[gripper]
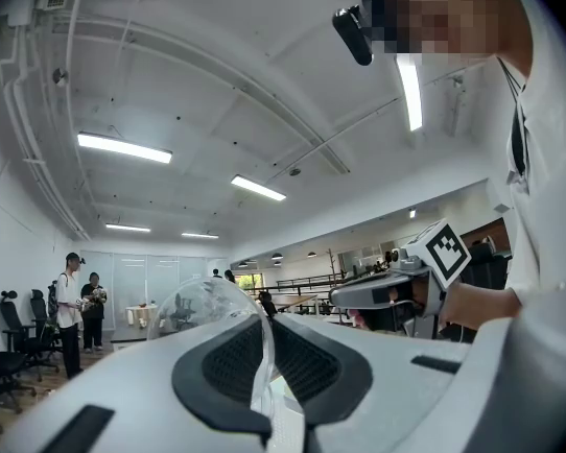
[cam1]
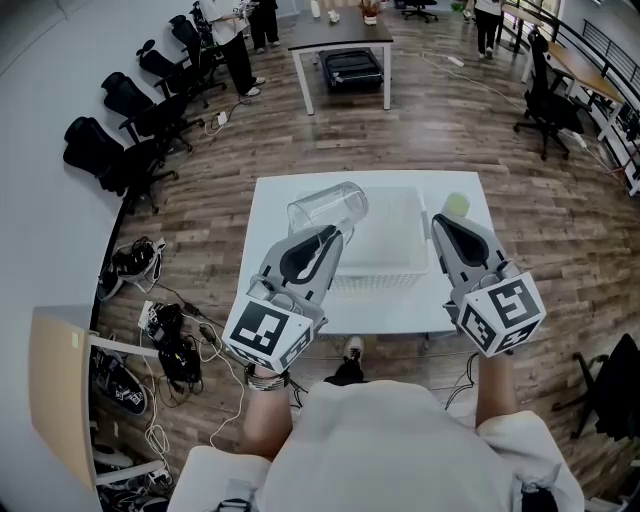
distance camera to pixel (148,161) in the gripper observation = 2.33 meters
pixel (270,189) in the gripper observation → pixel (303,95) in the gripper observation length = 1.55 meters
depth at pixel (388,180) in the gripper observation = 2.97 meters
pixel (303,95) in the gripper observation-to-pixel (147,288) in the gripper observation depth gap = 1.73 meters
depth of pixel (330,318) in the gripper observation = 3.34 meters
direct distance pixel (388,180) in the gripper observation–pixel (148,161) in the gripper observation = 4.77 meters
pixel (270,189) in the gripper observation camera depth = 2.79 meters
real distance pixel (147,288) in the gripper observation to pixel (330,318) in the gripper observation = 5.22 meters
